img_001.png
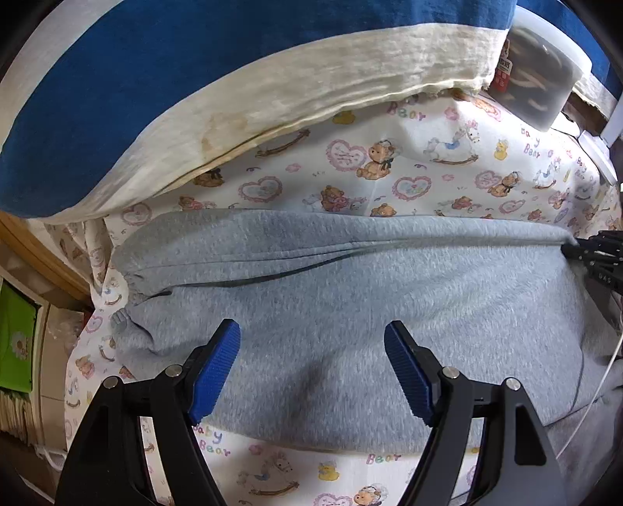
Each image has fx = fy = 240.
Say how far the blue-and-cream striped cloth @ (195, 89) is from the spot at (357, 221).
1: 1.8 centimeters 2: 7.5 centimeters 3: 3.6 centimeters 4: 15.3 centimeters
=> 4
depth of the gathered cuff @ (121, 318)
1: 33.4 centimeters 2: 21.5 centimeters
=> 2
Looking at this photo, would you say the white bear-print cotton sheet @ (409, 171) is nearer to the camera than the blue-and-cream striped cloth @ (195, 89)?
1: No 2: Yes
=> 1
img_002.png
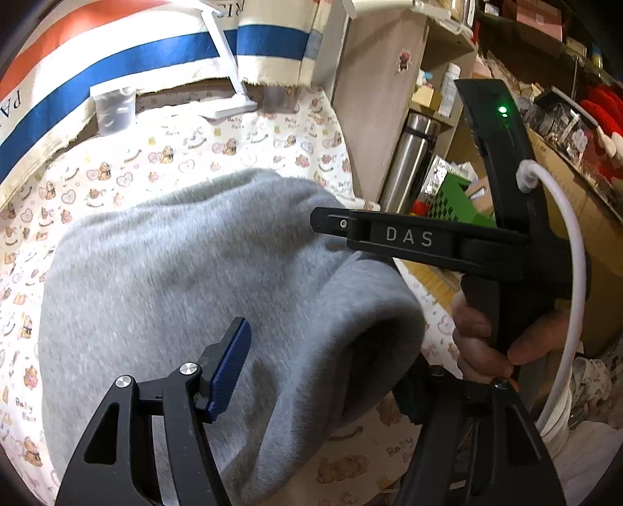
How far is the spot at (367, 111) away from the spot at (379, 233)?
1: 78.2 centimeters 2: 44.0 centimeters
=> 2
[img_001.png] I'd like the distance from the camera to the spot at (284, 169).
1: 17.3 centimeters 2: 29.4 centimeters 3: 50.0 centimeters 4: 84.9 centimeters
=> 1
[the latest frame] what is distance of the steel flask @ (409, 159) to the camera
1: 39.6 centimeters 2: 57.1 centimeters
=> 1
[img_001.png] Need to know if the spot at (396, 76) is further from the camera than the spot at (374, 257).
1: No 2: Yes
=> 1
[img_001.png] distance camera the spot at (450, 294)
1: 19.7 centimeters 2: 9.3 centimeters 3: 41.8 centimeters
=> 1
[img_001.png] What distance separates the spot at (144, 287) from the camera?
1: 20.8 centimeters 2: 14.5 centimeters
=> 1
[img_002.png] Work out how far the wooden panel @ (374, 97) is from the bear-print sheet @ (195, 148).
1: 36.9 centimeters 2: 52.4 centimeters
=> 1
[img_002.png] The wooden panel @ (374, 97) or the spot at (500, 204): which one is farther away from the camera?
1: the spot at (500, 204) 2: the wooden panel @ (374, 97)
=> 2
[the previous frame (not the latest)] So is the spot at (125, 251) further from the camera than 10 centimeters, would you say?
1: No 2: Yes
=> 2
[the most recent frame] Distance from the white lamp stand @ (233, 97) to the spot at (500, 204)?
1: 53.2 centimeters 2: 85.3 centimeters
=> 1
